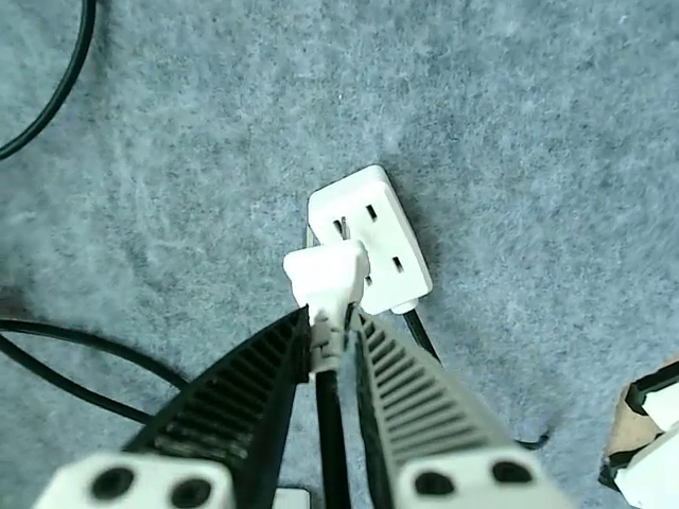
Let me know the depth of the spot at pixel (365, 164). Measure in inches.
6.6 inches.
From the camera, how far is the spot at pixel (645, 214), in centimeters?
18.5 centimeters.
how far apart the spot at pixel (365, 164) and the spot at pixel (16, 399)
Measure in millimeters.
185 millimeters.
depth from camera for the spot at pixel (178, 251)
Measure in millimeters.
181 millimeters.
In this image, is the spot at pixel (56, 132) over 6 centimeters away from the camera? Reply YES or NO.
YES.
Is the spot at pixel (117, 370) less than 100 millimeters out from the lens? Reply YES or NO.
NO.
